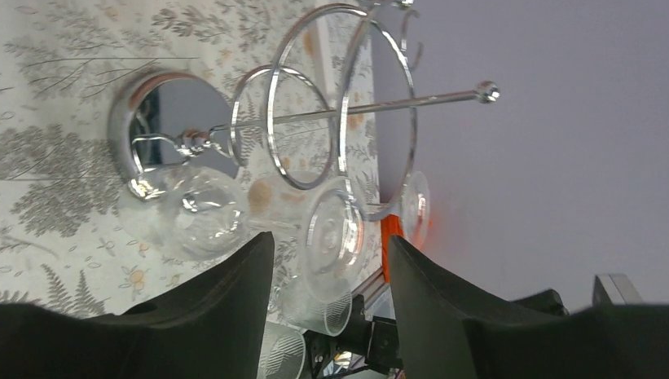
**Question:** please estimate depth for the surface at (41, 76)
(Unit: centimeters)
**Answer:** 27.2 centimeters

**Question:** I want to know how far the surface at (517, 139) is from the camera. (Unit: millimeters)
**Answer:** 736 millimeters

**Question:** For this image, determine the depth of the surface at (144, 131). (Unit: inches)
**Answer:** 12.9 inches

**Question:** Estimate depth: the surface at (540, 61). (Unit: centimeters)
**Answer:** 69.1 centimeters

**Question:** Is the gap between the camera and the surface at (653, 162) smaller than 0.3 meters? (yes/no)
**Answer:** no

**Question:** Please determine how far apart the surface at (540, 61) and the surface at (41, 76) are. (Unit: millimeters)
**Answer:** 781 millimeters

